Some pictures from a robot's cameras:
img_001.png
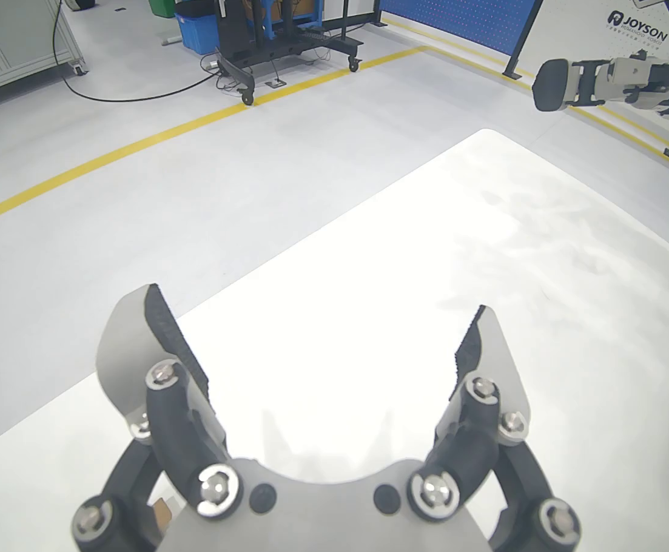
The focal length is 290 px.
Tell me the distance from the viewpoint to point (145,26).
2.75m

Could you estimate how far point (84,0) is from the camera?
3.05m

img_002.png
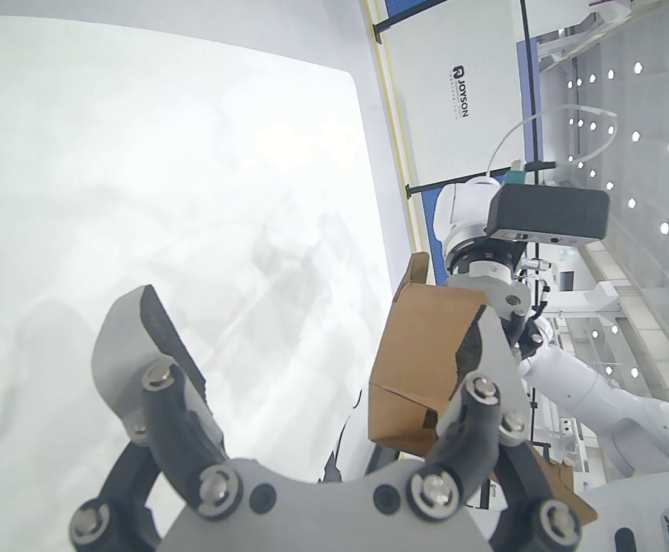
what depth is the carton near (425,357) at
0.19m

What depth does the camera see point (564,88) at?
5.18m

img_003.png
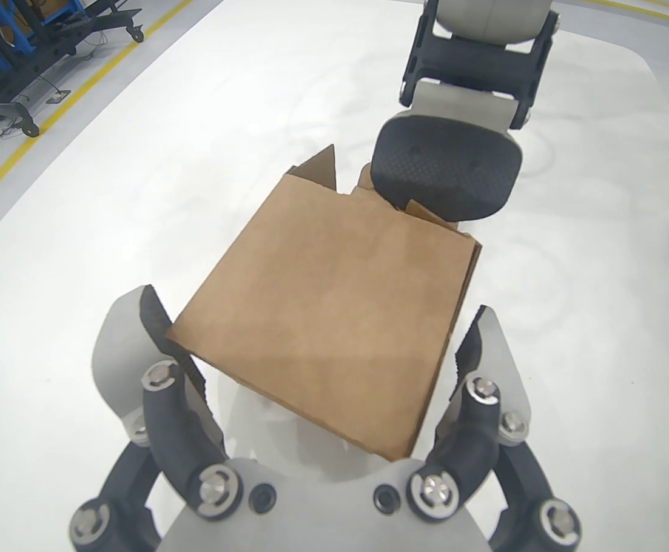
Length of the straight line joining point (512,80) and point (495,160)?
0.03m

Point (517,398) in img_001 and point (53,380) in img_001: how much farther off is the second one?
0.75m

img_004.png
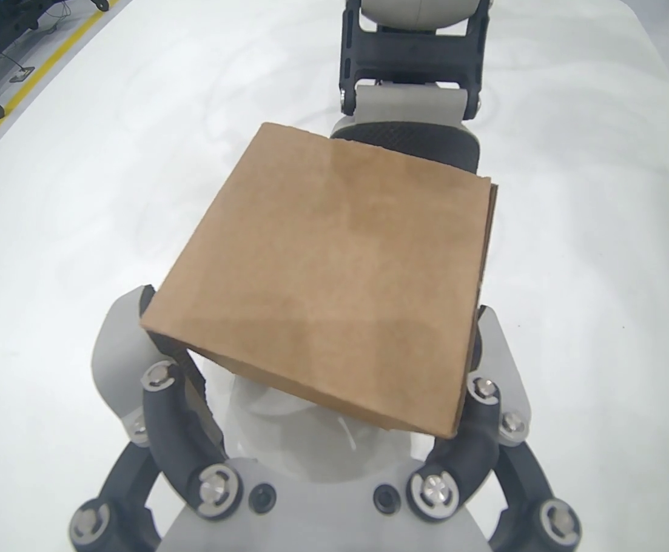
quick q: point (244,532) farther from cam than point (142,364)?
no

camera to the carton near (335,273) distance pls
0.08m

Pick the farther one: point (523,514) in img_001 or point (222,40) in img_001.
point (222,40) in img_001

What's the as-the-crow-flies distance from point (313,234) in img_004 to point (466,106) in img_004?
0.07m

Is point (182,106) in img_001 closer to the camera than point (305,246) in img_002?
no

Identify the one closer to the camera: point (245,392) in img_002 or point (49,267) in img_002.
point (49,267) in img_002

